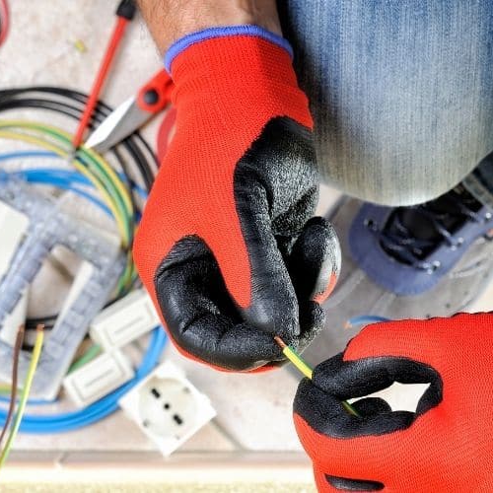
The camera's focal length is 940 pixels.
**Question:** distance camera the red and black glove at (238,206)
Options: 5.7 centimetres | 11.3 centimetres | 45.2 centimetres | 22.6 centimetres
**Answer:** 45.2 centimetres

